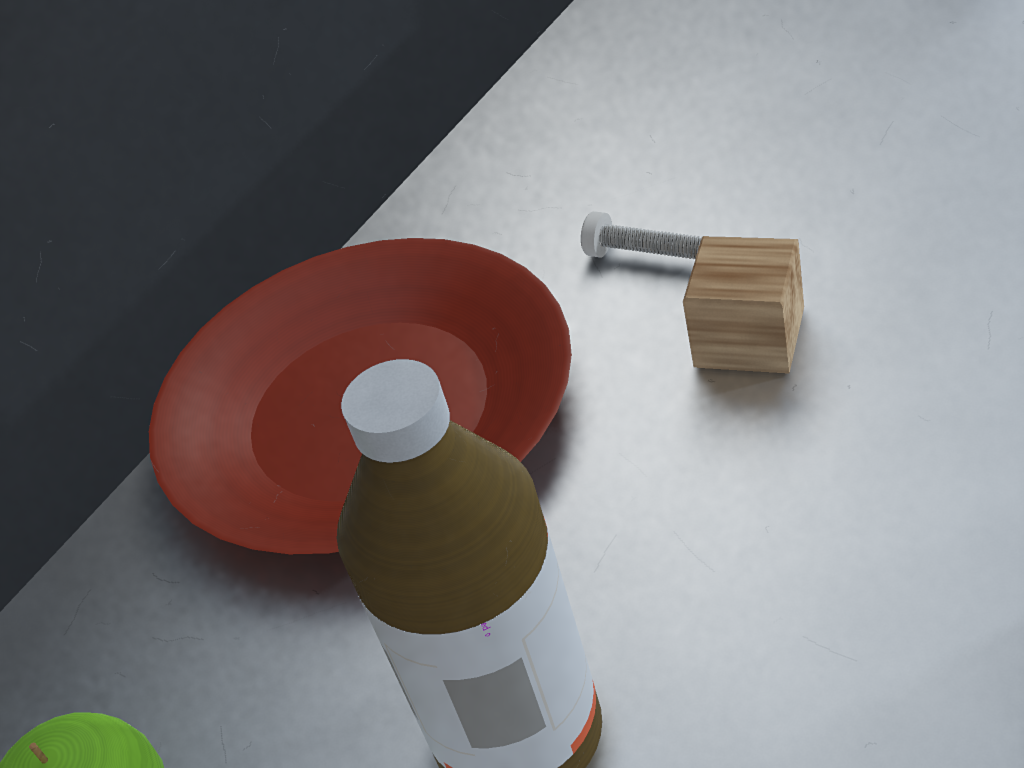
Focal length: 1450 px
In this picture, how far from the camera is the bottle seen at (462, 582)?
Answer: Roughly 44 cm from the viewpoint.
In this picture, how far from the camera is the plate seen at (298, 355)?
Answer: Roughly 73 cm from the viewpoint.
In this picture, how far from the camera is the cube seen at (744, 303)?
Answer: Roughly 63 cm from the viewpoint.
